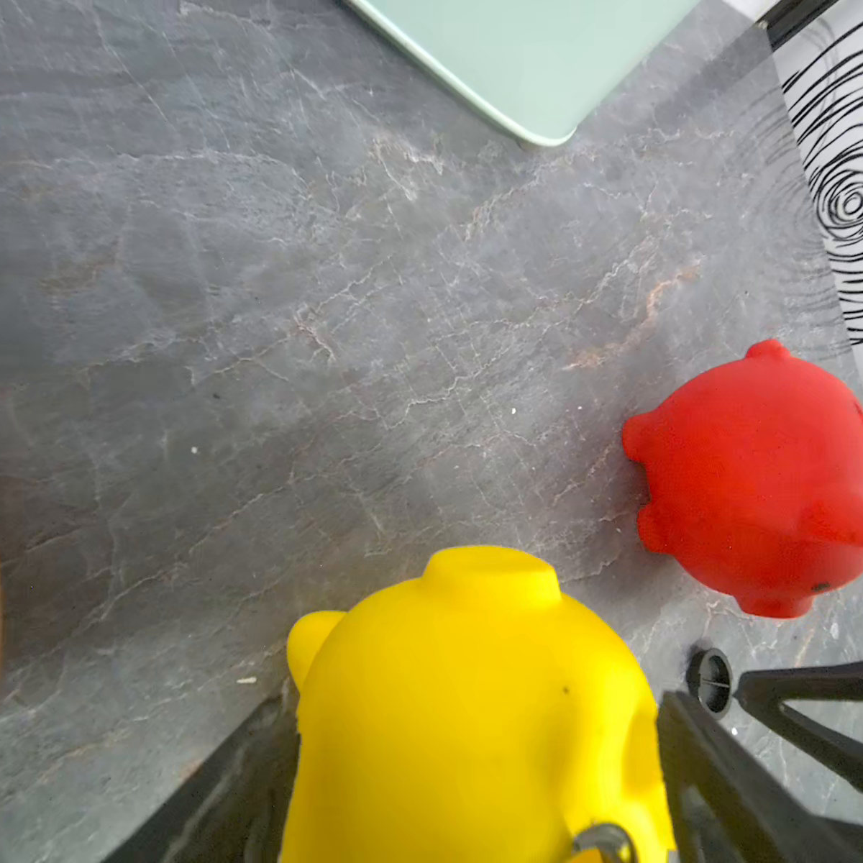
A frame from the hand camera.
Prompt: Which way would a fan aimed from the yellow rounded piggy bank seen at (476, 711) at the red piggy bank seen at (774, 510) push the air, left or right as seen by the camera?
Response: right

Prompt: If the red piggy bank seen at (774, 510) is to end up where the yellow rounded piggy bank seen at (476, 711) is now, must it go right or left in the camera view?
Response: left

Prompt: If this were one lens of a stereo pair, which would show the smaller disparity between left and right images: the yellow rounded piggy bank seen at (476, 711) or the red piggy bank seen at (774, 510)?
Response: the red piggy bank

